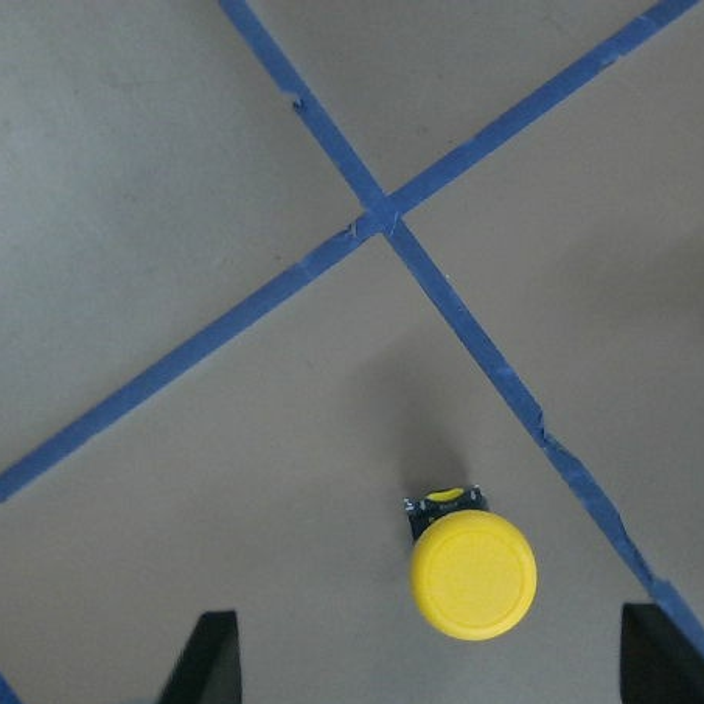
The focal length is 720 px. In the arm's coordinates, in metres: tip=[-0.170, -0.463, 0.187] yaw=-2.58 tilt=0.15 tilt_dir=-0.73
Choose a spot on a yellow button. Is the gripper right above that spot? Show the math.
Yellow button: pixel (474, 571)
Where the gripper would land: (419, 542)
Gap right in the image ≈ 0.020 m
Gap up in the image ≈ -0.010 m
Image right, in the arm's axes = (cos(yaw), sin(yaw)) = (cos(-2.58), sin(-2.58)) = (-0.846, -0.533)
Image up, in the arm's axes = (-sin(yaw), cos(yaw)) = (0.533, -0.846)
Move = gap right × image right + gap up × image up = 0.020 × (-0.846, -0.533) + (-0.010) × (0.533, -0.846) = (-0.022, -0.002) m
Target = tip + move = (-0.170, -0.463) + (-0.022, -0.002) = (-0.192, -0.465) m
Distance to move = √((-0.022)² + (-0.002)²) = 0.022 m
Lined up (within 0.02 m)? 0.022 ≥ 0.02, so no
